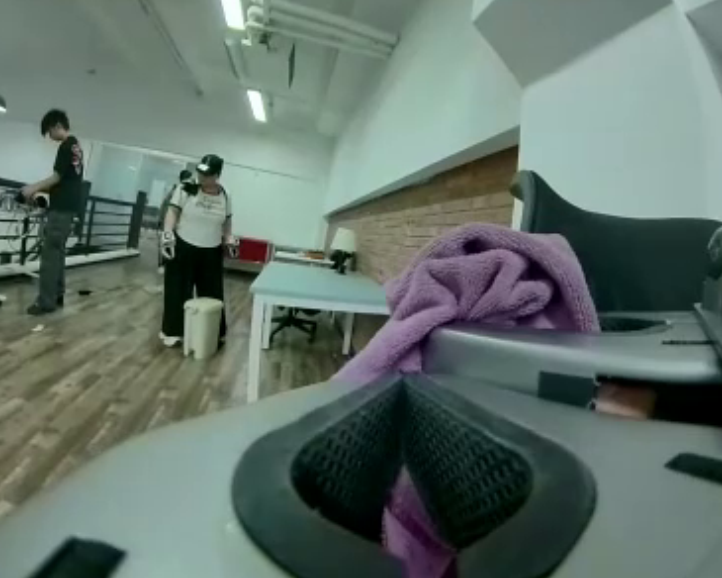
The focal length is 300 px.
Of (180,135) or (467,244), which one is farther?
(180,135)

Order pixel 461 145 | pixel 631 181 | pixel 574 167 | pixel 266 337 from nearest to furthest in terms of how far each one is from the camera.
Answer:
pixel 631 181 → pixel 574 167 → pixel 461 145 → pixel 266 337

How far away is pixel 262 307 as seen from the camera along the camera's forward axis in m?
1.428

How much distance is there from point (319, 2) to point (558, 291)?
10.670 ft

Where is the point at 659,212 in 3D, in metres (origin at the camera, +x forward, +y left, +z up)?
(0.290, -0.421, 0.088)

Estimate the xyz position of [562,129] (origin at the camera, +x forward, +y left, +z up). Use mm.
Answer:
(457, -405, 309)

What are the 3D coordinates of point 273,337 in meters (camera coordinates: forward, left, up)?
(2.913, 0.840, -0.479)

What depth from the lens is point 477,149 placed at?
91.4 cm

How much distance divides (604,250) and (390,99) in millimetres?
2188

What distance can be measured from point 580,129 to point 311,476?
0.643 m

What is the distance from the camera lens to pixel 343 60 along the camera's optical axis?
2671 millimetres

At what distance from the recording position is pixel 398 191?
1947 mm

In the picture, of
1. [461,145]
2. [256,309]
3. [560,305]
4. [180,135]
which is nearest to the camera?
[560,305]

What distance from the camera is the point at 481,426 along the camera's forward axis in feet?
0.242

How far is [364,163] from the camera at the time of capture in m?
2.473

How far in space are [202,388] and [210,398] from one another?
0.118 metres

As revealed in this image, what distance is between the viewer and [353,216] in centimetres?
323.1

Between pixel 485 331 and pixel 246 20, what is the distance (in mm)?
3107

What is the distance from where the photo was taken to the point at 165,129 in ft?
13.349

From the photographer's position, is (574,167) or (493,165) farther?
(493,165)

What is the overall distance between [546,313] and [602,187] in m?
0.460

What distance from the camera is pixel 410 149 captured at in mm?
1450
